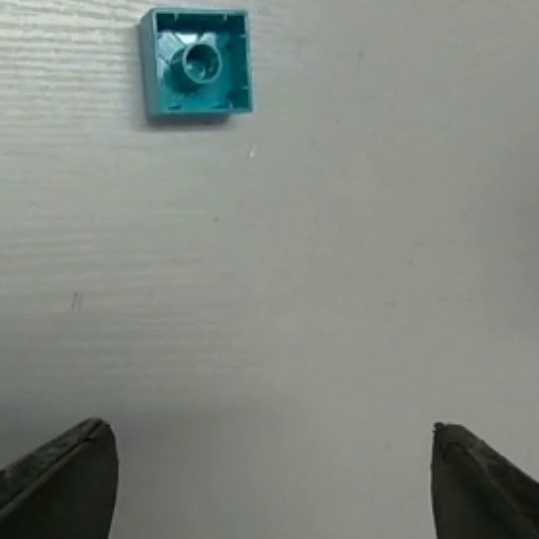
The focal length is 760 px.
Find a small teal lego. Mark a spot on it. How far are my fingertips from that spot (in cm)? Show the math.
Where the fingertips would meet: pixel (270, 440), depth ≈ 14.9 cm
Small teal lego: pixel (192, 51), depth ≈ 24.7 cm
Forward = object depth - fingertip depth = 24.7 - 14.9 = 9.8 cm
Right of the fingertips ≈ -2.9 cm
Down from the fingertips ≈ -11.5 cm
Total distance = √(forward² + right² + down²) = √(9.8² + (-2.9)² + (-11.5)²) = 15.4 cm
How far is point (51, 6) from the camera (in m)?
0.242
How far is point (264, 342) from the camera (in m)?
0.296
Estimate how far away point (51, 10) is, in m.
0.243
